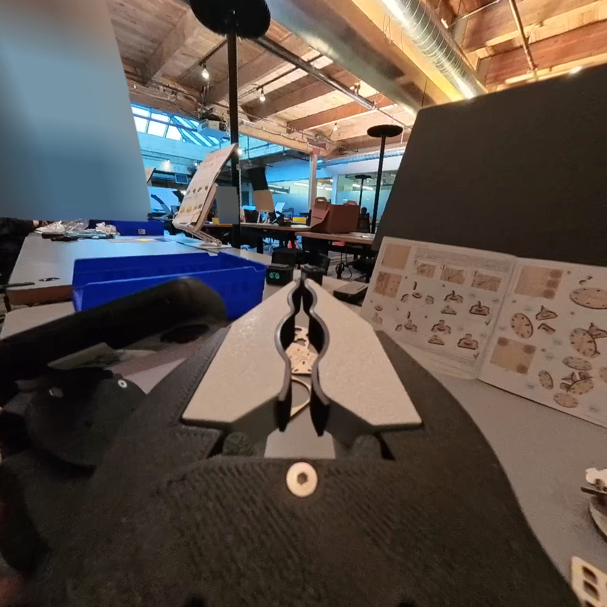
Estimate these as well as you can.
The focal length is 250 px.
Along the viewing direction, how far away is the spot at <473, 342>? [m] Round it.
Approx. 0.34 meters.
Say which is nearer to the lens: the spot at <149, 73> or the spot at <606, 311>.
The spot at <606, 311>.
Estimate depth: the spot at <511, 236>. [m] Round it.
Approx. 0.36 meters.
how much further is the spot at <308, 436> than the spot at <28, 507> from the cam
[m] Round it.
Approx. 0.15 meters.
